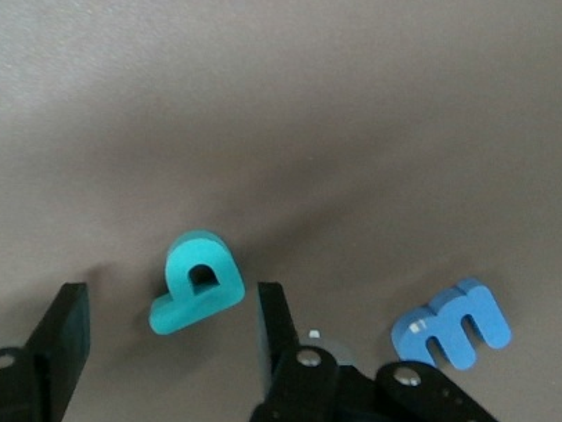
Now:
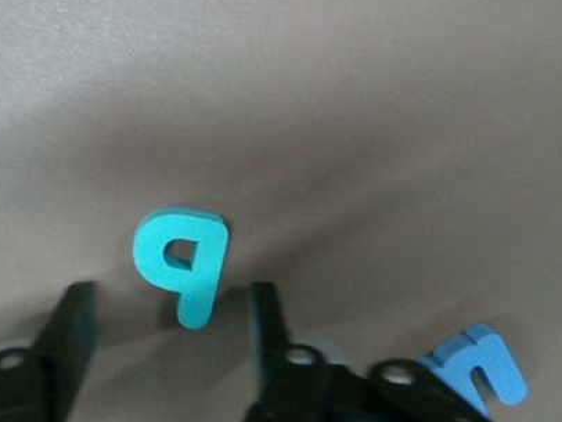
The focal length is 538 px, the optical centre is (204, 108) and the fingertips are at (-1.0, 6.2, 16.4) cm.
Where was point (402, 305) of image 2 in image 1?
[399, 263]
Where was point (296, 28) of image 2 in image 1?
[305, 12]
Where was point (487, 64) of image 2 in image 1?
[478, 45]
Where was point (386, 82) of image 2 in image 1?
[386, 62]
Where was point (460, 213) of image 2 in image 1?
[453, 183]
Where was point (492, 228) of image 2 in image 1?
[482, 194]
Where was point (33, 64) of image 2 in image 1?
[67, 45]
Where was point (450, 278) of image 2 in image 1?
[443, 238]
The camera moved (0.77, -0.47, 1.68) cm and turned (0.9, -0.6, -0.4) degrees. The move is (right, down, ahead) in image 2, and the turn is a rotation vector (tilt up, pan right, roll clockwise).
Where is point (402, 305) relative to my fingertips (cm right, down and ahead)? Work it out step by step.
Same point in image 1: (399, 263)
Lens distortion: small
Corrected for the turn = (399, 263) rotated by (-0.9, 0.6, 0.4) degrees = (405, 274)
Disparity in y = 274 − 305 = -31 px
Pixels from centre = 274 − 108 = 166 px
Depth = (focal length × move down − pixels from centre × move ahead) / disparity = (538 × (-0.47) − 166 × 1.68) / (-31) = (-252.86 − 278.88) / (-31) = -531.74 / (-31) = 17.2 cm
Right of the camera = (x − centre x) × depth / focal length = (402 − 204) × 17.2 / 538 = 6.3 cm
Down from the camera = (y − centre y) × depth / focal length = (305 − 108) × 17.2 / 538 = 6.3 cm
From the fingertips = (right, down, depth) − fingertips = (6.3, 6.3, 17.2) − (-1.0, 6.2, 16.4) = (7.3, 0.1, 0.8) cm
Between the fingers? no
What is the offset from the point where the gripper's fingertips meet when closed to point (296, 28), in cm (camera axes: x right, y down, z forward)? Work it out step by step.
Same point in image 1: (305, 12)
Lens distortion: small
Corrected for the turn = (305, 12) rotated by (-0.9, 0.6, 0.4) degrees = (311, 21)
Disparity in x = 311 − 296 = 15 px
Pixels from centre = 311 − 204 = 107 px
Depth = (focal length × move right − pixels from centre × move ahead) / disparity = (538 × 0.77 − 107 × 1.68) / 15 = (414.26 − 179.76) / 15 = 234.5 / 15 = 15.6 cm
Right of the camera = (x − centre x) × depth / focal length = (296 − 204) × 15.6 / 538 = 2.7 cm
Down from the camera = (y − centre y) × depth / focal length = (28 − 108) × 15.6 / 538 = -2.3 cm
From the fingertips = (right, down, depth) − fingertips = (2.7, -2.3, 15.6) − (-1.0, 6.2, 16.4) = (3.7, -8.5, -0.8) cm
Between the fingers? no
